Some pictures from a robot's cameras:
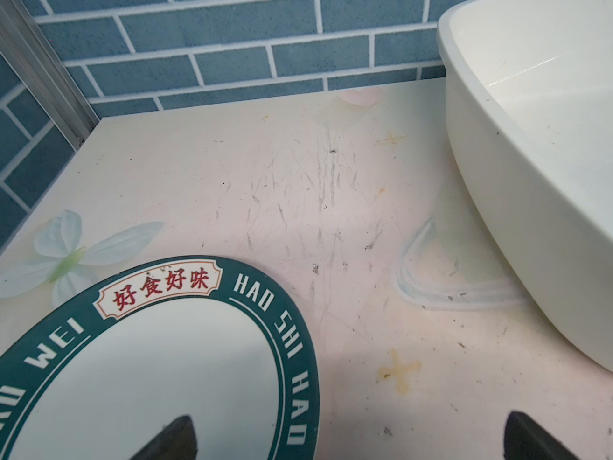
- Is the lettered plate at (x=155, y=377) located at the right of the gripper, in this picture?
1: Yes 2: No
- 2
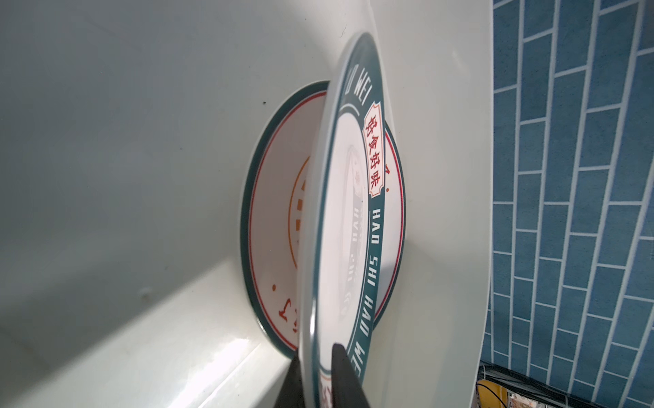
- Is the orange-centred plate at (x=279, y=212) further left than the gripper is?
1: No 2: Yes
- 2
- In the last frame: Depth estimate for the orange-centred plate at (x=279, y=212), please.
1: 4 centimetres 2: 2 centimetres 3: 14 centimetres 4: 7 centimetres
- 3
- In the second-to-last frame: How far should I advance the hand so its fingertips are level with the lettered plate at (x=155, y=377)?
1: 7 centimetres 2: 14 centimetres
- 1
